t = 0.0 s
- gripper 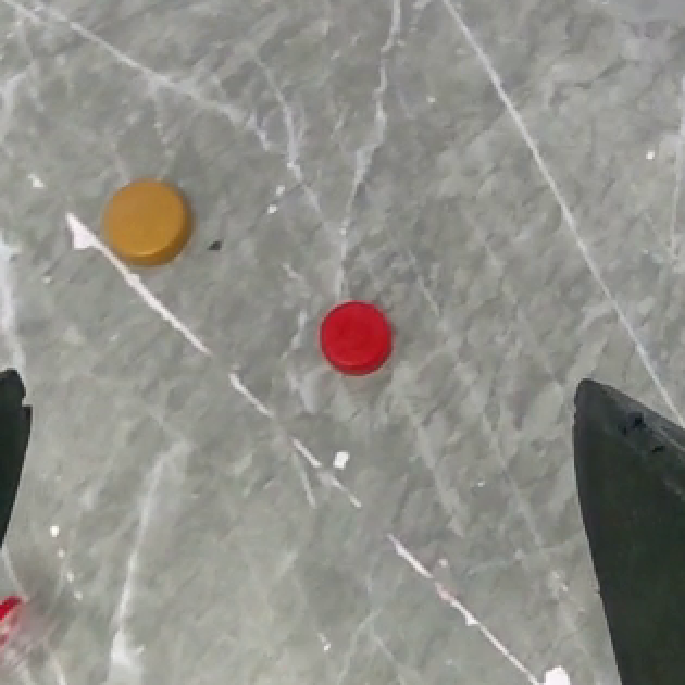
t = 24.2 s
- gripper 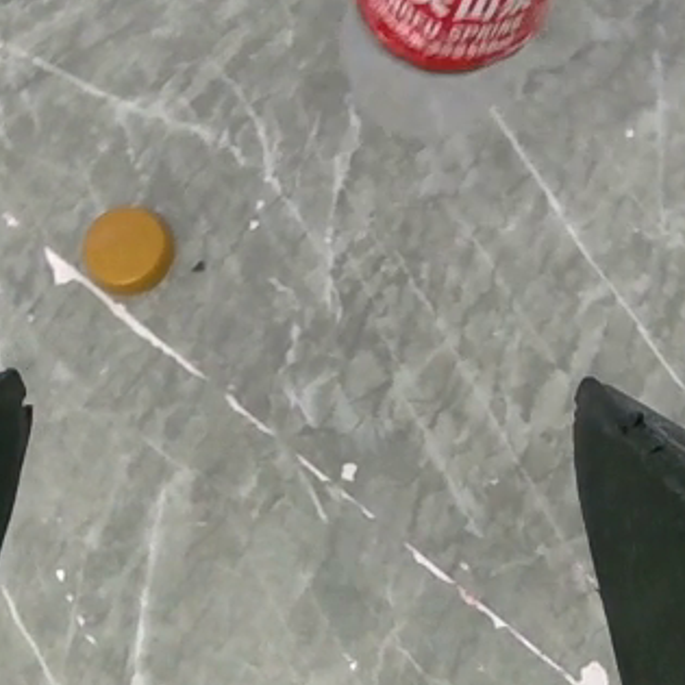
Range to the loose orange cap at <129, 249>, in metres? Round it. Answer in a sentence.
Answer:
The depth of the loose orange cap at <129, 249> is 0.43 m.
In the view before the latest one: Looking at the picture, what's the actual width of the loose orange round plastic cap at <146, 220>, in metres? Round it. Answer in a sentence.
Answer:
To grasp the loose orange round plastic cap at <146, 220>, the gripper must open about 0.04 m.
